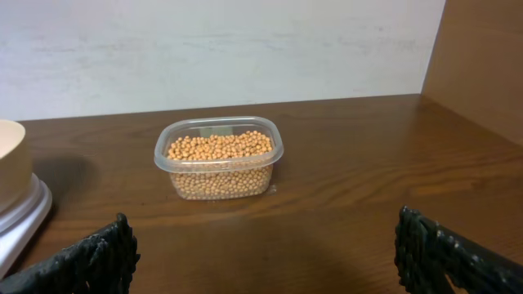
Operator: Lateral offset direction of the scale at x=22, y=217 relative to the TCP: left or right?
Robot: I'd say left.
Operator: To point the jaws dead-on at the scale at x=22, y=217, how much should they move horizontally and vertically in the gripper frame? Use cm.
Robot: It's 26.1 cm to the left and 12.0 cm down in the gripper's frame.
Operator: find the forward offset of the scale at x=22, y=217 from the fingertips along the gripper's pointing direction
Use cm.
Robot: Approximately 15.6 cm.
